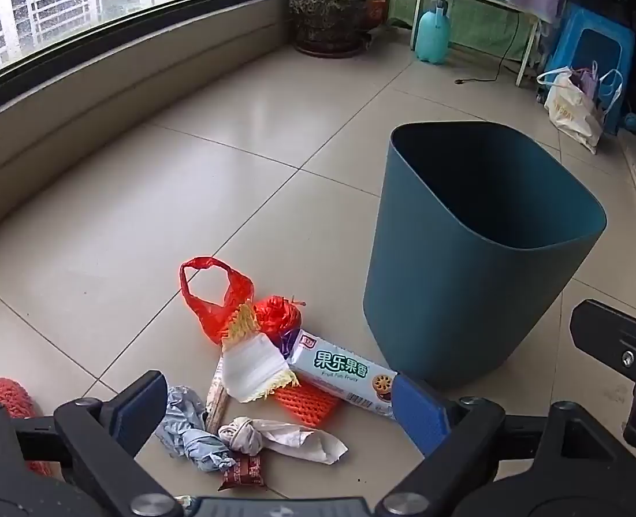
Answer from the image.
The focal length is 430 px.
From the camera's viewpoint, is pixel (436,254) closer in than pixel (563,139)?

Yes

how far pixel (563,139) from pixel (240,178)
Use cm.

Around 101.4cm

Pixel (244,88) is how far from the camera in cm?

Around 116.8cm

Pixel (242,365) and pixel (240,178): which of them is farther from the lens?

Pixel (240,178)

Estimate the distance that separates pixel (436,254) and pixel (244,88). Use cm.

Around 96.0cm

